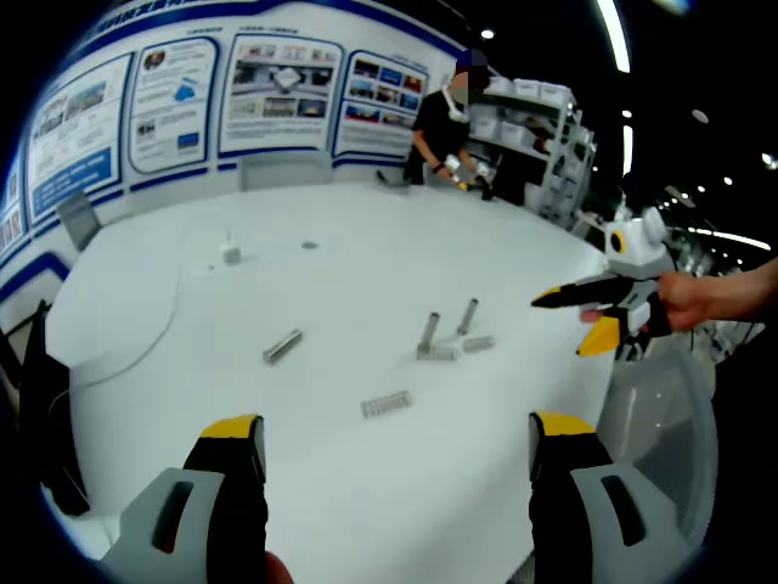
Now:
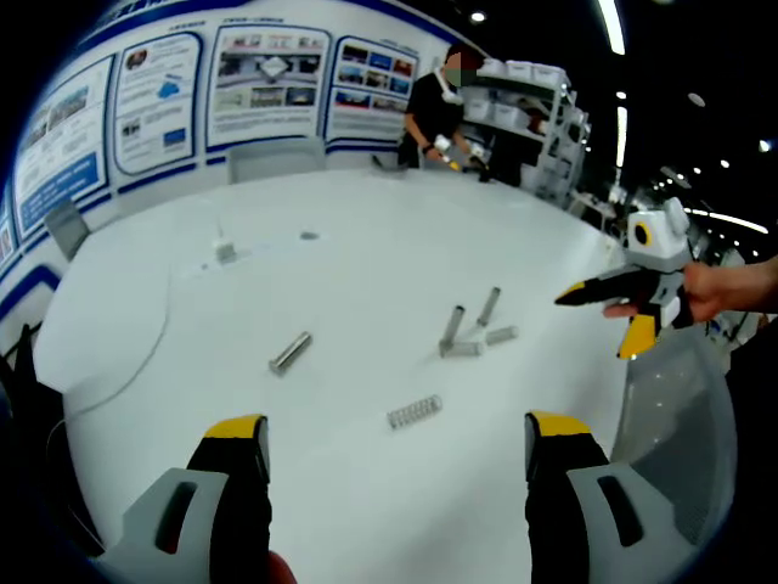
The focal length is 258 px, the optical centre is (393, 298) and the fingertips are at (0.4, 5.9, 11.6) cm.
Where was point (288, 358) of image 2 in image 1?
[280, 350]
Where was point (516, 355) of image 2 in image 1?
[491, 362]
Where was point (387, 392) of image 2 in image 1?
[364, 384]
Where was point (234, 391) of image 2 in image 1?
[230, 377]
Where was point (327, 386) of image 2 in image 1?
[313, 377]
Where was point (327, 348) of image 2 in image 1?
[317, 345]
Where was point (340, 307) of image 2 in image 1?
[332, 309]
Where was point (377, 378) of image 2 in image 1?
[357, 373]
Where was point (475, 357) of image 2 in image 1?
[452, 361]
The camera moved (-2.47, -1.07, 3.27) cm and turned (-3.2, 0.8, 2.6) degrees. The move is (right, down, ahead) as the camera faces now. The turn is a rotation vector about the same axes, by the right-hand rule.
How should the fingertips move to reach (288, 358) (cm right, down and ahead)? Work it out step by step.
Match in image 1: (280, 350)
Lens distortion: small
With the camera's turn undone = (280, 350) rotated by (3.2, -0.8, -2.6) degrees = (279, 341)
Parallax in y = 341 − 358 = -17 px
Pixels from centre = 341 − 298 = 43 px
Depth = (focal length × move down − pixels from centre × move ahead) ÷ parallax = (258 × (-1.07) − 43 × 3.27) ÷ (-17) = (-276.06 − 140.61) ÷ (-17) = -416.67 ÷ (-17) = 24.5 cm
Right of the camera ≈ -10.7 cm
Down from the camera ≈ 6.2 cm
From the fingertips = (right, down, depth) − fingertips = (-10.7, 6.2, 24.5) − (0.4, 5.9, 11.6) = (-11.1, 0.3, 12.9) cm
Between the fingers? no
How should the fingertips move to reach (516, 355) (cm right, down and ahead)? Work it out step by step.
Match in image 1: (491, 362)
Lens distortion: too large to triangulate
Depth by eye ≈ 30.0 cm
Right of the camera ≈ 15.8 cm
Down from the camera ≈ 7.4 cm
From the fingertips = (right, down, depth) − fingertips = (15.8, 7.4, 30.0) − (0.4, 5.9, 11.6) = (15.4, 1.5, 18.4) cm
Between the fingers? no
